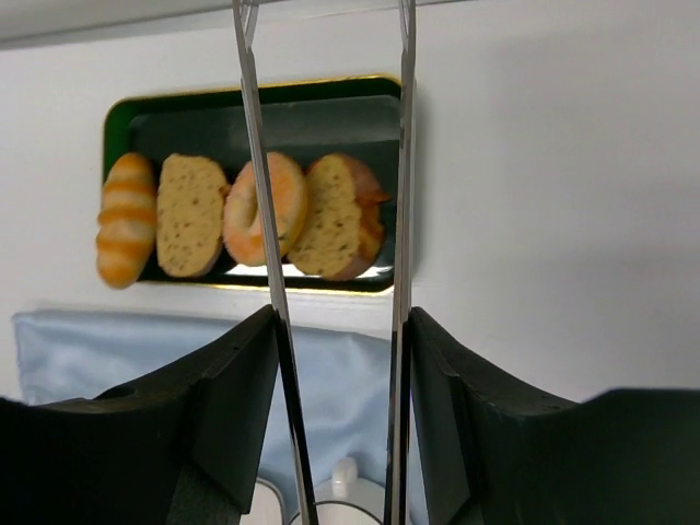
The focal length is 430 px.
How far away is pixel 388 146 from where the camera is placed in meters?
0.37

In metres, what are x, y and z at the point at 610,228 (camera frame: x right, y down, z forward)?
(0.191, -0.024, 0.325)

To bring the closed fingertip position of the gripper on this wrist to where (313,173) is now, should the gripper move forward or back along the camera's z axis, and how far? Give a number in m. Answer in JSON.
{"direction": "forward", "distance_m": 0.213}

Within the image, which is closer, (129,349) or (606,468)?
(606,468)

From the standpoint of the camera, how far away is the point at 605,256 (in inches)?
12.84

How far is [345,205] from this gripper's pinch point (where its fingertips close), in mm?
214

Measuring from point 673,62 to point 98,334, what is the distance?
565 mm

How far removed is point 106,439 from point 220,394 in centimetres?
3.8

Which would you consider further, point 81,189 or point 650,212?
point 81,189

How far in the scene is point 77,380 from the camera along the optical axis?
0.46 m

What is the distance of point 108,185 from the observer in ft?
1.32

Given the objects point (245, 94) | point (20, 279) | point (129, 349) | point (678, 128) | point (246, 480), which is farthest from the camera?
point (20, 279)

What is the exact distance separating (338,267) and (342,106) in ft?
0.47

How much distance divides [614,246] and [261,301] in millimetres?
300

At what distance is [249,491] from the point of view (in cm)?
11.0

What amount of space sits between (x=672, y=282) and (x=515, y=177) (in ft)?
0.45

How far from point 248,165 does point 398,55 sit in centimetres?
16.0

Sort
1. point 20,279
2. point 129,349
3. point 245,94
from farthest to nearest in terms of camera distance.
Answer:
point 20,279 > point 129,349 > point 245,94

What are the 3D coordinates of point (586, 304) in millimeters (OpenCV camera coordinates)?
(176, 35, 330)

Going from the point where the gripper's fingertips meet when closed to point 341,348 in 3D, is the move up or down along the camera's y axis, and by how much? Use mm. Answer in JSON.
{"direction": "down", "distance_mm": 58}

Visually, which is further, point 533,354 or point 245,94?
point 245,94

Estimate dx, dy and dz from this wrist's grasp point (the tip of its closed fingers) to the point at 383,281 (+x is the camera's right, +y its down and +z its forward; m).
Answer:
(0.026, 0.000, 0.220)

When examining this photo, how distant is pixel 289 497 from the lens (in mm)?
378

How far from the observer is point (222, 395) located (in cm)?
8.8

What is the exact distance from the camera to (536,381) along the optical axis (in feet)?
1.12

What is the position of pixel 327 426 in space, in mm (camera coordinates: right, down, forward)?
(-28, 143, 368)

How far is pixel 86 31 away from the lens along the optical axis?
45.9cm
